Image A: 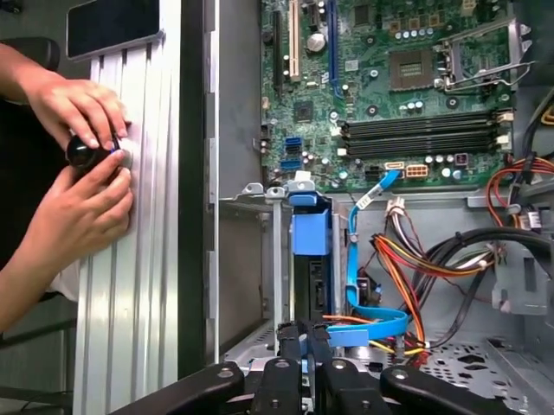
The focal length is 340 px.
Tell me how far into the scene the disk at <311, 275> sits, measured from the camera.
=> Approximately 0.228m.
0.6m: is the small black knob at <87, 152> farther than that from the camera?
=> No.
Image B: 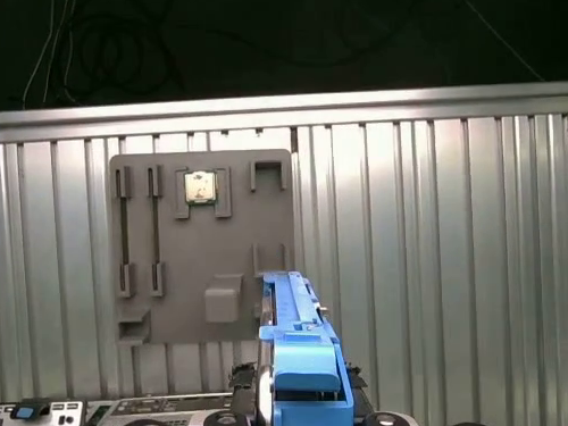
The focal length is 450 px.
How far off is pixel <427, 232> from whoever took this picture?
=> Approximately 0.532m.
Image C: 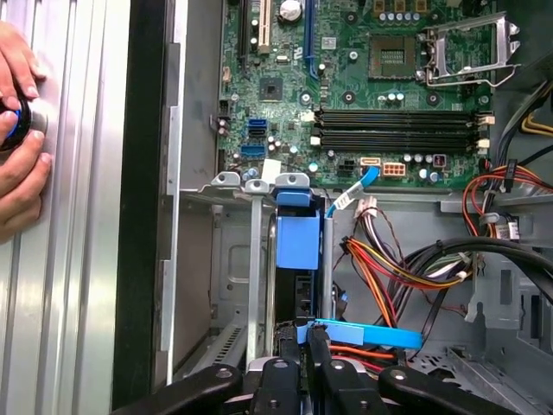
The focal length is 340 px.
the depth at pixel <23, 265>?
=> Approximately 0.359m.
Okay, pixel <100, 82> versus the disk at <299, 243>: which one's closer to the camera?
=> The disk at <299, 243>.
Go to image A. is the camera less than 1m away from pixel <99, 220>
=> Yes.
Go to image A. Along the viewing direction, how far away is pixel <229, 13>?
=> Approximately 0.320m.
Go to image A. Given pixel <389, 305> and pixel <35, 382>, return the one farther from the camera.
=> Pixel <35, 382>.
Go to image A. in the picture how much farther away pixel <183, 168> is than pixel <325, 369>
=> Approximately 0.124m.
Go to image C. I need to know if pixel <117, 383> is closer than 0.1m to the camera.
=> No.
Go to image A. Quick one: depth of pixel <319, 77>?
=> Approximately 0.378m.
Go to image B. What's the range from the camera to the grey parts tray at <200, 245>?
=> Approximately 0.509m.
